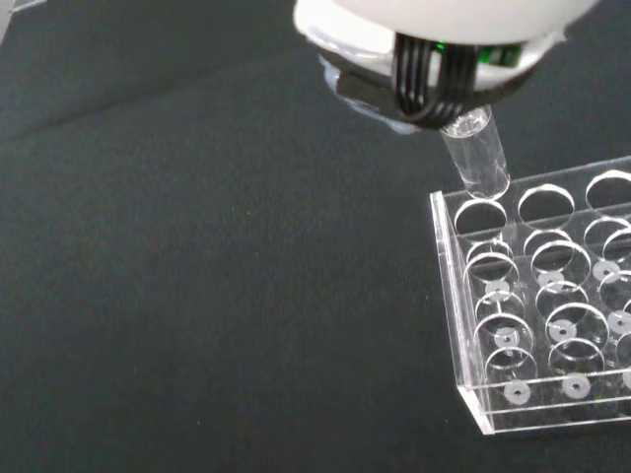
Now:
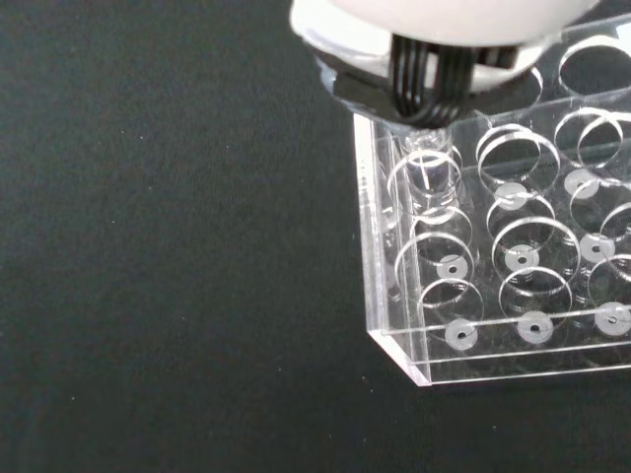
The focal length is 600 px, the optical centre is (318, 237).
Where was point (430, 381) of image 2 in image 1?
[493, 430]
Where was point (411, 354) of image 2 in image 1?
[483, 405]
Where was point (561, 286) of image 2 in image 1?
[596, 353]
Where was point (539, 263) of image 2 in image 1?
[577, 335]
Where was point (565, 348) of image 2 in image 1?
[600, 400]
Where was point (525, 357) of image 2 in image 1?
[569, 408]
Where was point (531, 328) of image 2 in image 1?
[573, 386]
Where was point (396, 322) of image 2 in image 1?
[472, 377]
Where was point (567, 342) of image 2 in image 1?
[601, 396]
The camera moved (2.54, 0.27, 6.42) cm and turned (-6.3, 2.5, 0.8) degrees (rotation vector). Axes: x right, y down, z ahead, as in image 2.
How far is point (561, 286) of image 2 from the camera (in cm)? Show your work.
Match in image 1: (596, 353)
Lens distortion: small
Corrected for the turn = (596, 353) rotated by (6.3, -2.5, -0.8) degrees = (562, 281)
Parallax in y = 281 - 286 = -5 px, too small to triangulate
Estimated depth ≈ 20.7 cm
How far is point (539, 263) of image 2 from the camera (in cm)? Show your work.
Match in image 1: (577, 335)
Lens distortion: small
Corrected for the turn = (577, 335) rotated by (6.3, -2.5, -0.8) degrees = (545, 264)
Parallax in x = 545 - 539 = 6 px, too small to triangulate
Estimated depth ≈ 21.1 cm
